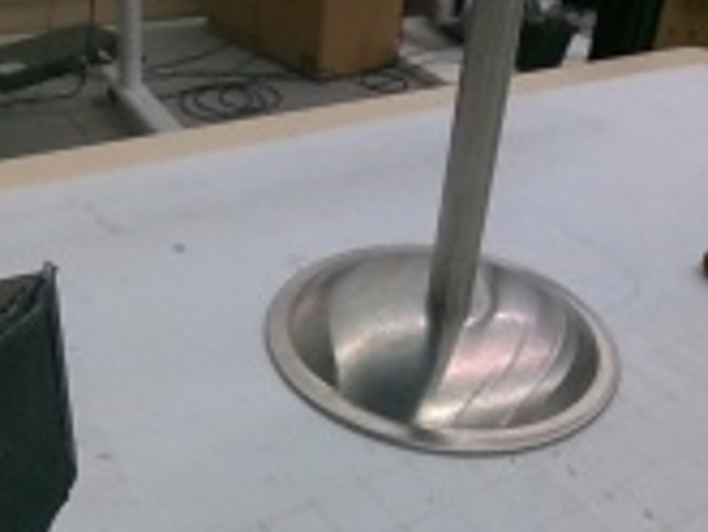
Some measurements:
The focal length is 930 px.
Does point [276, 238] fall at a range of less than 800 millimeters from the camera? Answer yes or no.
Yes
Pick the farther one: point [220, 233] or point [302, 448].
Probably point [220, 233].
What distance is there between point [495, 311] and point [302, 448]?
They're about 119 millimeters apart.
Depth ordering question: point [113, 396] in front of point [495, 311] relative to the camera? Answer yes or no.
Yes
